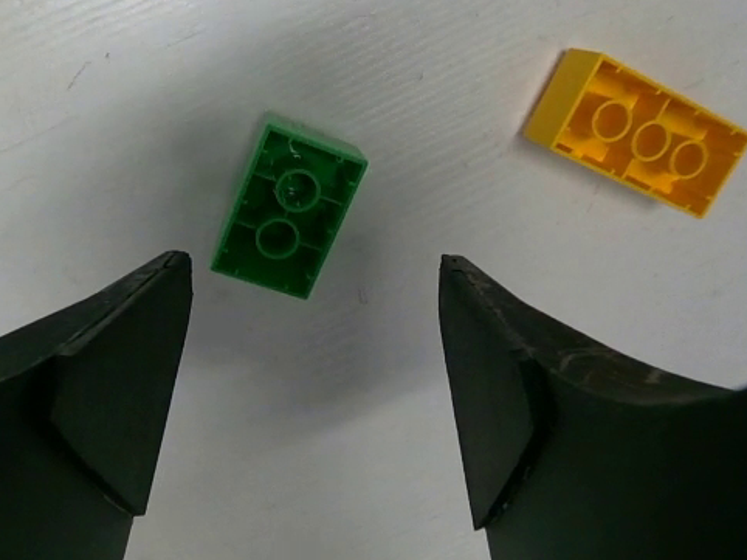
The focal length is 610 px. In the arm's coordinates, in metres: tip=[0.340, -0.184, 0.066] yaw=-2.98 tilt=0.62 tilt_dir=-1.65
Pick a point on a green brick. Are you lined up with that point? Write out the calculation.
Green brick: at (302, 179)
Where the gripper would land if lowered vertically: (297, 223)
Gap right in the picture ≈ 0.002 m
Gap up in the picture ≈ 0.014 m
Picture right, in the arm's axes = (cos(yaw), sin(yaw)) = (cos(-2.98), sin(-2.98)) = (-0.987, -0.161)
Picture up, in the arm's axes = (-sin(yaw), cos(yaw)) = (0.161, -0.987)
Move = gap right × picture right + gap up × picture up = 0.002 × (-0.987, -0.161) + 0.014 × (0.161, -0.987) = (0.000, -0.014) m
New position = tip + move = (0.340, -0.184) + (0.000, -0.014) = (0.340, -0.198) m
Length of the move = √(0.000² + (-0.014)²) = 0.014 m
Lined up (within 0.02 m)? 0.014 < 0.02, so yes
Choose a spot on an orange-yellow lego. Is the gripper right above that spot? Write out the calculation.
Orange-yellow lego: at (602, 115)
Where the gripper would land if lowered vertically: (297, 223)
Gap right in the picture ≈ 0.095 m
Gap up in the picture ≈ 0.031 m
Picture right, in the arm's axes = (cos(yaw), sin(yaw)) = (cos(-2.98), sin(-2.98)) = (-0.987, -0.161)
Picture up, in the arm's axes = (-sin(yaw), cos(yaw)) = (0.161, -0.987)
Move = gap right × picture right + gap up × picture up = 0.095 × (-0.987, -0.161) + 0.031 × (0.161, -0.987) = (-0.089, -0.046) m
New position = tip + move = (0.340, -0.184) + (-0.089, -0.046) = (0.251, -0.230) m
Length of the move = √((-0.089)² + (-0.046)²) = 0.100 m
Lined up (within 0.02 m)? 0.100 ≥ 0.02, so no
